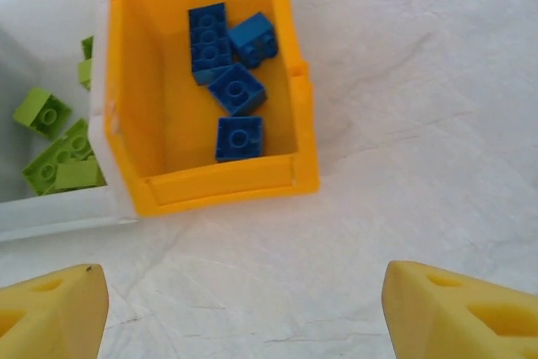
sideways move to the orange container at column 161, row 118 ... left: 0.06 m
L/R of the lime green lego at column 43, row 113 w.r.t. gripper ... left
hand lateral shift for the white bin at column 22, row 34 ... left: 0.18 m
finger-to-blue lego at column 238, row 133 gap ... 0.19 m
